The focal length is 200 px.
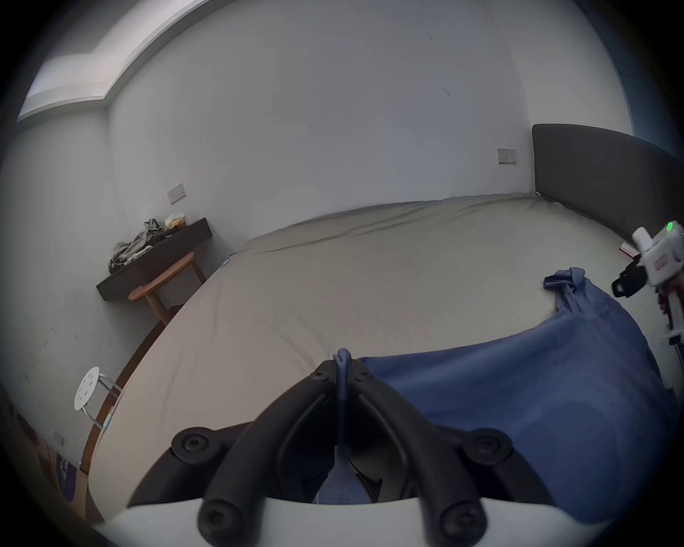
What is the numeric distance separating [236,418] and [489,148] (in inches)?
61.95

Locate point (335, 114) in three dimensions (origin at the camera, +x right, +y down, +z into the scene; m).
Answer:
(-0.033, -0.828, 0.836)

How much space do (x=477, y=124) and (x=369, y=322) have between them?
4.215 feet

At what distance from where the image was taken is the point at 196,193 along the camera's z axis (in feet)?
3.39

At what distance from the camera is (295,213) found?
1.12m

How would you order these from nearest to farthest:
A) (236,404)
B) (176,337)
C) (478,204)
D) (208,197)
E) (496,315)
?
(236,404) → (496,315) → (176,337) → (478,204) → (208,197)

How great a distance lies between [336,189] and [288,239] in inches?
15.31

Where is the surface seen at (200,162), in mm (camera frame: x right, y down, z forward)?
(-882, -698, 934)

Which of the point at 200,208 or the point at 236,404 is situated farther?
the point at 200,208

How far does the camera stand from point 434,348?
29.4 centimetres

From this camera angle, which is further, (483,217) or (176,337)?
(483,217)

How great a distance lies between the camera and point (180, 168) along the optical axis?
3.072ft

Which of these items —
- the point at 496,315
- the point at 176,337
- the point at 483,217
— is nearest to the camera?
the point at 496,315

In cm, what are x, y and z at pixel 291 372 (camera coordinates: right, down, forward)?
(-8.8, 16.9, 31.6)

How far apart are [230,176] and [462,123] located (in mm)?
1386

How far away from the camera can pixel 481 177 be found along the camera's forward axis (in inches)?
37.42

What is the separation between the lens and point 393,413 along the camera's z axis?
0.06 meters

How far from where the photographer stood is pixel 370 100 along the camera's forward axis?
0.79 m

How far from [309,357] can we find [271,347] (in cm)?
9.3

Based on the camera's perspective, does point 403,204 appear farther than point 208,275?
No

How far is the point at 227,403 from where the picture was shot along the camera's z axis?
0.27 metres

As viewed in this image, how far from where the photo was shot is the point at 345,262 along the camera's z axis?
24.47 inches

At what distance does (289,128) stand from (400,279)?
3.208 feet
